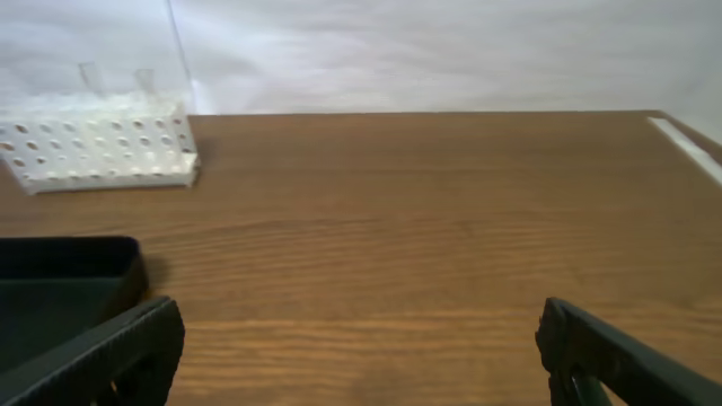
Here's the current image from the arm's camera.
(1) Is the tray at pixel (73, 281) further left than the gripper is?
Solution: yes
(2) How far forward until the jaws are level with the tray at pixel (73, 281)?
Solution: about 141 mm
